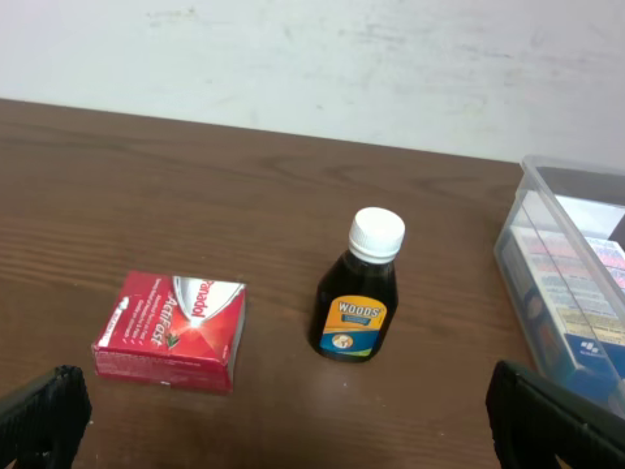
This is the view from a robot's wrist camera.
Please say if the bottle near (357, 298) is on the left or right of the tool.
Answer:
right
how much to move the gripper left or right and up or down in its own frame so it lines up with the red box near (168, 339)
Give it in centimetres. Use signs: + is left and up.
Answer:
[6.7, -10.0]
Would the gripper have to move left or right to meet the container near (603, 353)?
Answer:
right
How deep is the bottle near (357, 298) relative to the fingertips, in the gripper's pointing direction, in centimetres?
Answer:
14.7
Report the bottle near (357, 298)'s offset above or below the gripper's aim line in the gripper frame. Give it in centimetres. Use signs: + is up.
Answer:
-7.8
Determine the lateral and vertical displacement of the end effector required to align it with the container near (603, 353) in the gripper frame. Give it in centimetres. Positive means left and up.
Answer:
[-21.3, -11.7]
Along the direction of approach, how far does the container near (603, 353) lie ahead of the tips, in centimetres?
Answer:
14.2
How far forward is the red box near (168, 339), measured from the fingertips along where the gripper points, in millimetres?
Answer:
135
